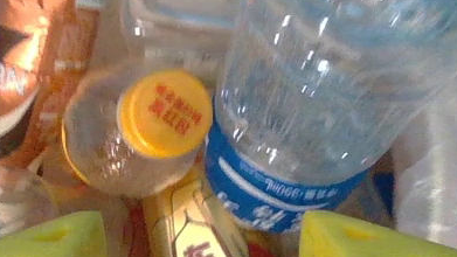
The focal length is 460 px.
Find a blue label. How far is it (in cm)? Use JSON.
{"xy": [269, 203], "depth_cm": 17.0}
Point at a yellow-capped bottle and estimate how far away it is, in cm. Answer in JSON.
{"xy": [137, 119], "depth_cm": 15.0}
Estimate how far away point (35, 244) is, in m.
0.074
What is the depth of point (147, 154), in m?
0.152
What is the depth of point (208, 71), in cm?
20.1
